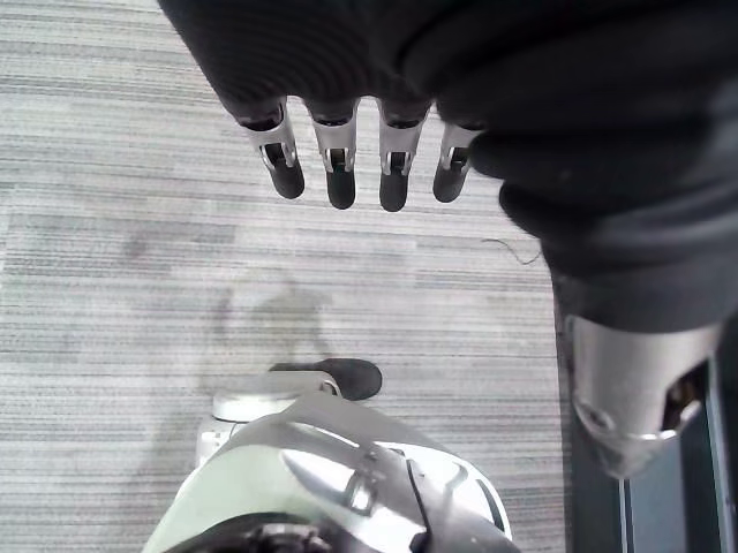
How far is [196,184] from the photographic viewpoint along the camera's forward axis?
0.568 m

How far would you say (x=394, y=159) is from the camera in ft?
0.507

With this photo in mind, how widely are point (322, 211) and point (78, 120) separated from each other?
0.410m

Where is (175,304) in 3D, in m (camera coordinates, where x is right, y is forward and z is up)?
(-0.317, 0.544, -0.028)

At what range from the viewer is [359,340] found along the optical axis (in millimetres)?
575

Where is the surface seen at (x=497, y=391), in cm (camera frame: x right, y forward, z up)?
(20.0, 59.3, -17.8)

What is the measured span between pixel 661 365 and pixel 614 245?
0.032 metres

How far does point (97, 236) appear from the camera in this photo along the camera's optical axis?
0.540 m

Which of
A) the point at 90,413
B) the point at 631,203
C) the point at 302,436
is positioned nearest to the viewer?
the point at 631,203

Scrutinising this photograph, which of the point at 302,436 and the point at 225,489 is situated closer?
the point at 225,489

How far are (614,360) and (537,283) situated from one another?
1.951 feet

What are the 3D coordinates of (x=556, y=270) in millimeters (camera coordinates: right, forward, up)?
(38, 75, 4)

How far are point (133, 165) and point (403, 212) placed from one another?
44.2cm

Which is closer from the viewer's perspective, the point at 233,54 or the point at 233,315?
the point at 233,54

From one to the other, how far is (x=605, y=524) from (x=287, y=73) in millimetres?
724

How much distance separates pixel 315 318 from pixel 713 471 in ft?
2.206

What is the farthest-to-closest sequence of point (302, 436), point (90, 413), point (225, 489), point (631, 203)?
1. point (90, 413)
2. point (302, 436)
3. point (225, 489)
4. point (631, 203)

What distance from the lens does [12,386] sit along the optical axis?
50.0cm

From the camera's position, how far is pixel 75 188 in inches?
21.40

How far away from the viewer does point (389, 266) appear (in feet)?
1.954

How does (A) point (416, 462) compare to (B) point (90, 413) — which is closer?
(A) point (416, 462)

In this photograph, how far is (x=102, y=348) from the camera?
20.58 inches

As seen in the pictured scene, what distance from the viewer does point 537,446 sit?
590 millimetres
